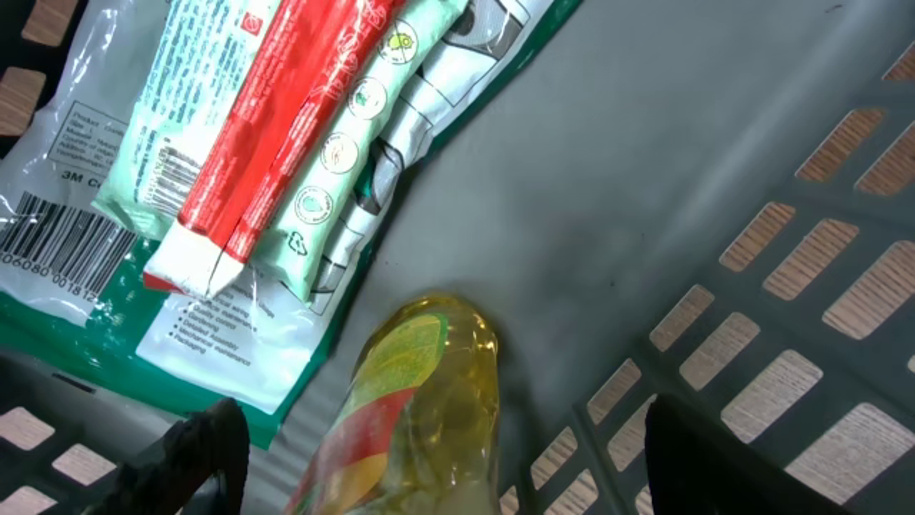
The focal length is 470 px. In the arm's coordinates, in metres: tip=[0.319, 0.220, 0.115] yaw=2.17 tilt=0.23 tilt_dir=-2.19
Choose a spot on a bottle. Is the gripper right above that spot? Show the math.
Bottle: pixel (405, 457)
Spot straight below the gripper: (473, 303)
Gap right in the image ≈ -0.010 m
Gap up in the image ≈ -0.008 m
Image right, in the arm's axes = (cos(yaw), sin(yaw)) = (cos(2.17), sin(2.17)) = (-0.564, 0.826)
Image up, in the arm's axes = (-sin(yaw), cos(yaw)) = (-0.826, -0.564)
Move = gap right × image right + gap up × image up = -0.010 × (-0.564, 0.826) + (-0.008) × (-0.826, -0.564) = (0.012, -0.004) m
New position = tip + move = (0.319, 0.220) + (0.012, -0.004) = (0.331, 0.216) m
Length of the move = √(0.012² + (-0.004)²) = 0.013 m
Lined up (within 0.02 m)? 0.013 < 0.02, so yes
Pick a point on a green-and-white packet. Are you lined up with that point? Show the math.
Green-and-white packet: pixel (288, 255)
Spot straight below the gripper: (473, 303)
Gap right in the image ≈ -0.064 m
Gap up in the image ≈ 0.018 m
Image right, in the arm's axes = (cos(yaw), sin(yaw)) = (cos(2.17), sin(2.17)) = (-0.564, 0.826)
Image up, in the arm's axes = (-sin(yaw), cos(yaw)) = (-0.826, -0.564)
Move = gap right × image right + gap up × image up = -0.064 × (-0.564, 0.826) + 0.018 × (-0.826, -0.564) = (0.021, -0.063) m
New position = tip + move = (0.319, 0.220) + (0.021, -0.063) = (0.340, 0.157) m
Length of the move = √(0.021² + (-0.063)²) = 0.066 m
Lined up (within 0.02 m)? 0.066 ≥ 0.02, so no
